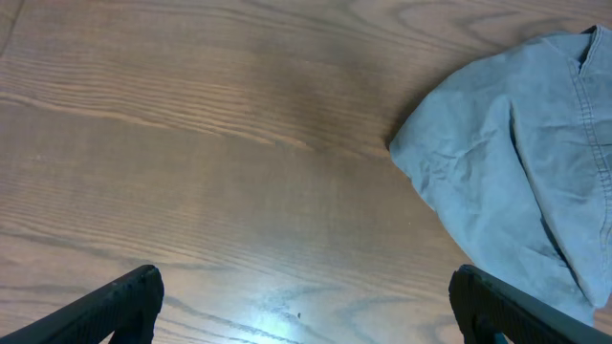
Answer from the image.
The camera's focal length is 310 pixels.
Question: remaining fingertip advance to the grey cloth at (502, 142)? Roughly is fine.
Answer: About 30 centimetres

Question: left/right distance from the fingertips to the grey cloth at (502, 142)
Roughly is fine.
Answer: 25 centimetres to the right

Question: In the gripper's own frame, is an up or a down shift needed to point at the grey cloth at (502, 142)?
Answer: Down

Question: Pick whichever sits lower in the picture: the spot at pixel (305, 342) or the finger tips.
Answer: The spot at pixel (305, 342)

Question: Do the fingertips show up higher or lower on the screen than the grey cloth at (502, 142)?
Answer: Lower

